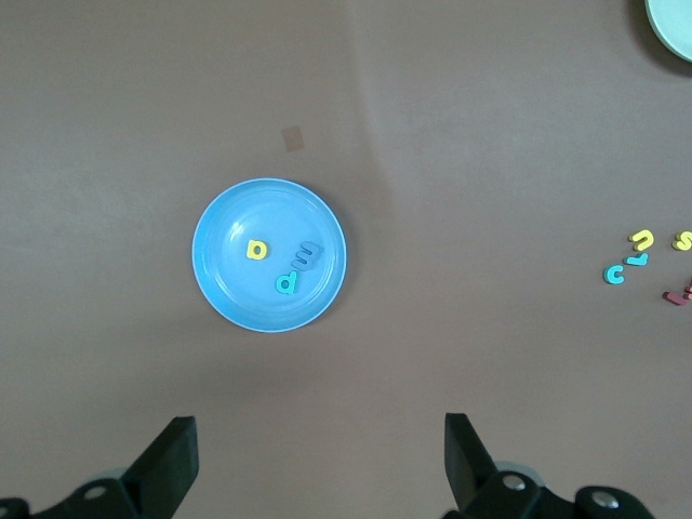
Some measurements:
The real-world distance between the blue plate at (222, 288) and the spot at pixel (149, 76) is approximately 11 in.
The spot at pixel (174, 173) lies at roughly 22 in from the camera.
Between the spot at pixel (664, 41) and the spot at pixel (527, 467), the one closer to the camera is the spot at pixel (664, 41).
